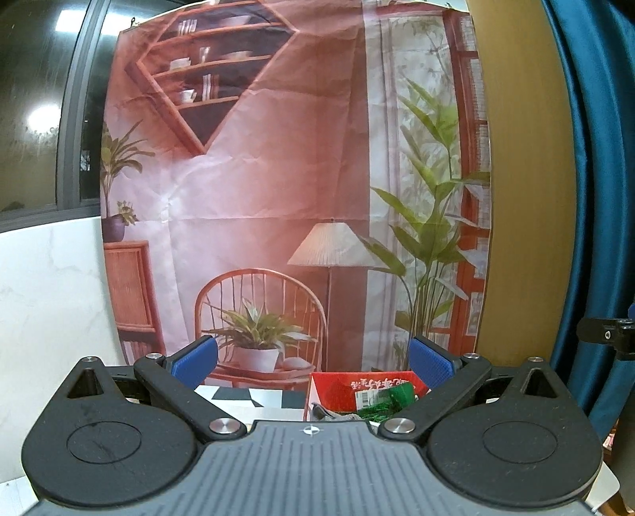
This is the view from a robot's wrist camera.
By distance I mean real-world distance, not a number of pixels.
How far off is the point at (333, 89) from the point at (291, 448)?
34.0 inches.

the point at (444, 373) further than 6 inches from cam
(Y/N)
N.

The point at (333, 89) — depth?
28.6 inches.

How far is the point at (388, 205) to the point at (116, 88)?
41.6 inches.

